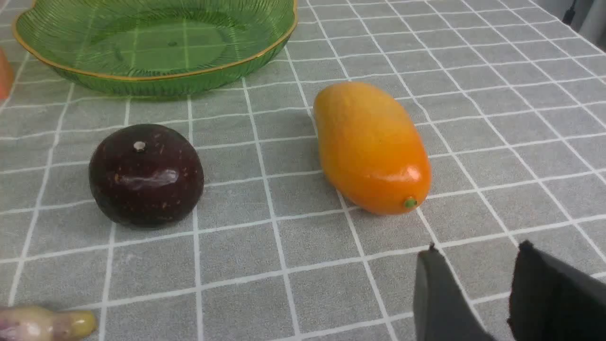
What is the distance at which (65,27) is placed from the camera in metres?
0.404

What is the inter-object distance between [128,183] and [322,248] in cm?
11.4

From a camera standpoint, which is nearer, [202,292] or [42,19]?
[202,292]

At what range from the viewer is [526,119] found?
14.07 inches

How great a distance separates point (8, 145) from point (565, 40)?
527mm

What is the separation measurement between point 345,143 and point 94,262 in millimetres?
159

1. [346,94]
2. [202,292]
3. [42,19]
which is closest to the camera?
[202,292]

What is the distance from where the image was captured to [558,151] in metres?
0.328

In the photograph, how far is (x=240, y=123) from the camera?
1.115 ft

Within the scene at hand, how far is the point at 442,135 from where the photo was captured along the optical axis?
0.338 metres

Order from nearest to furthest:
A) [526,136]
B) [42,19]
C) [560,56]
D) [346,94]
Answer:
1. [346,94]
2. [526,136]
3. [42,19]
4. [560,56]

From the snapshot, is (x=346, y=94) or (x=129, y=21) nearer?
(x=346, y=94)

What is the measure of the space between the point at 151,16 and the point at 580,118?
1.396 ft

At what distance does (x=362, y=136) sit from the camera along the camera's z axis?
0.257 meters

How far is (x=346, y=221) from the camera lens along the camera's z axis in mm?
270

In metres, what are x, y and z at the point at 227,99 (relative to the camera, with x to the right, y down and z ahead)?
(-0.071, -0.067, 0.363)

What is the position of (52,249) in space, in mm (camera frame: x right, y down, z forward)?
(-150, 41, 249)

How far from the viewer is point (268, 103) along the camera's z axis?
36.1 cm

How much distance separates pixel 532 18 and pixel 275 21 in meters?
0.296

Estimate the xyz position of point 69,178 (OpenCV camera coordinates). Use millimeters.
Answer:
(-163, 0, 291)

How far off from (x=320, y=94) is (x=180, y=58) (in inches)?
6.72

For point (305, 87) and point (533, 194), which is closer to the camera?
point (533, 194)

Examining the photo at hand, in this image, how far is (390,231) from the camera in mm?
266
